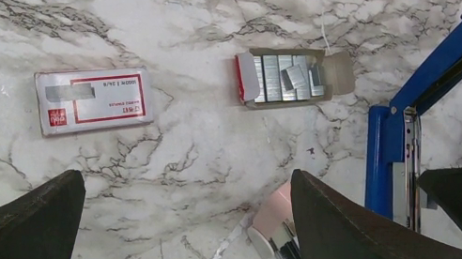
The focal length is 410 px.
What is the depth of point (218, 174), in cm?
29.0
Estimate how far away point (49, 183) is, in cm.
12.7
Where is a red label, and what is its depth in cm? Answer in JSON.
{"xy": [56, 114], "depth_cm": 24.1}
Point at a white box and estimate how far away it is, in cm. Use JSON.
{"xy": [89, 99], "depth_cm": 24.8}
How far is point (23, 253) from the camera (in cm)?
9.8
